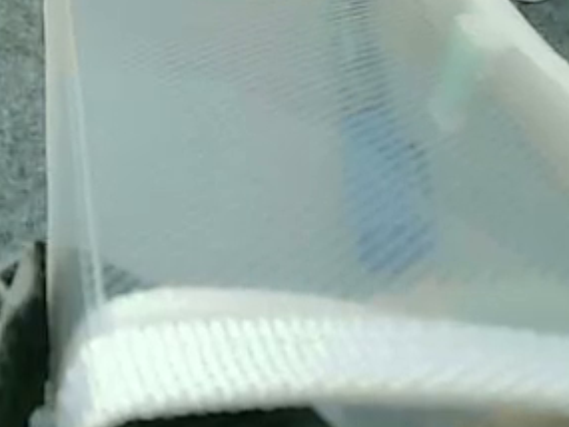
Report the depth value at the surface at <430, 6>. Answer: 0.244 meters.
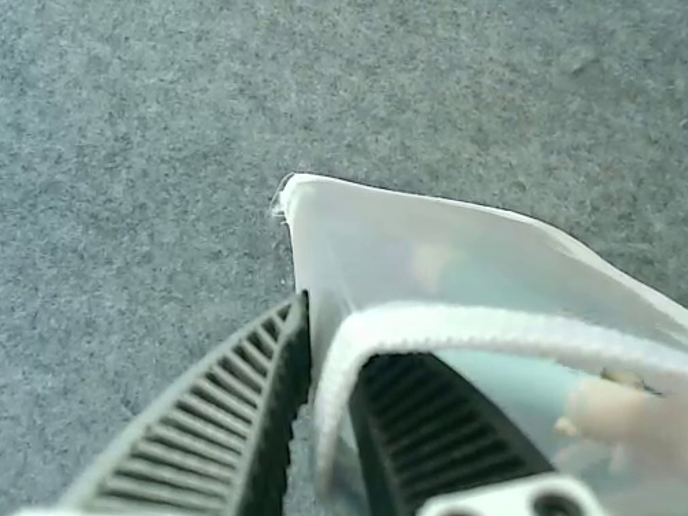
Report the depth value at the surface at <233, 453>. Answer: 0.099 meters.
